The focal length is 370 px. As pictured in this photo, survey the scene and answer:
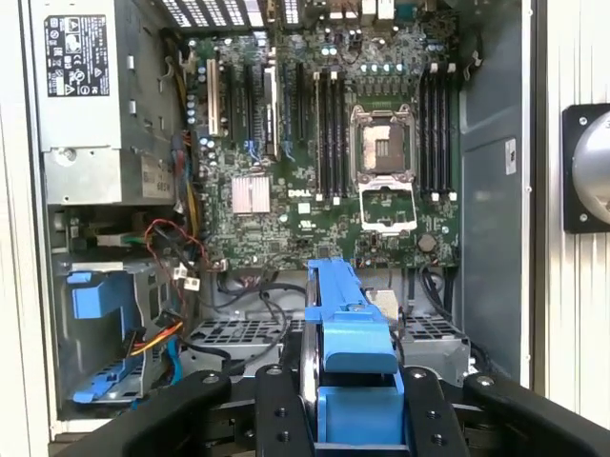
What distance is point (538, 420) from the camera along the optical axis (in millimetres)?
85

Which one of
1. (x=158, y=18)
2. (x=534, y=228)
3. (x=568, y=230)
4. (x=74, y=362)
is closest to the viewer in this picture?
(x=534, y=228)

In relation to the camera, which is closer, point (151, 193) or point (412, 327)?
point (151, 193)

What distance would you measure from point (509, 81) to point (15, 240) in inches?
17.34

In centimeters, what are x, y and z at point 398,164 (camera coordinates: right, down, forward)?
(11.0, -7.9, 44.4)

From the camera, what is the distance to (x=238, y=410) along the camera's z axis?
0.094 m

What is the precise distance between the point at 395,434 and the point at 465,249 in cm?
39.0

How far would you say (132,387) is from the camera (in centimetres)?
34.3

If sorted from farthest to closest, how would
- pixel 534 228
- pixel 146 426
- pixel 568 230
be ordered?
pixel 568 230
pixel 534 228
pixel 146 426

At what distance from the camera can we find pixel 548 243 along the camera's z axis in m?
0.308

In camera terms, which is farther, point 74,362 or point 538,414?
point 74,362

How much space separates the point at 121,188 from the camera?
0.306 metres

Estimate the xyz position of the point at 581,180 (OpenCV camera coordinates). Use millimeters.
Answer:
(337, -62, 453)

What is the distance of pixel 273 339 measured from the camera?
393 mm

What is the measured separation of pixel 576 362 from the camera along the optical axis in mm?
475

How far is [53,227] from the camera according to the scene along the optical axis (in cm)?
32.2

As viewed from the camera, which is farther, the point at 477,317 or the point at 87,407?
the point at 477,317

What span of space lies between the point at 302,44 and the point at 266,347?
34.5cm

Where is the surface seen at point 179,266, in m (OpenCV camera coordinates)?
(-0.139, 0.039, 0.406)

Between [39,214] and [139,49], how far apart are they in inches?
6.70

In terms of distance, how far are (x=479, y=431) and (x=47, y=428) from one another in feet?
1.181

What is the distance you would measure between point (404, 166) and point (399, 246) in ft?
0.316

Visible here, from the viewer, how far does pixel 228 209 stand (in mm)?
450
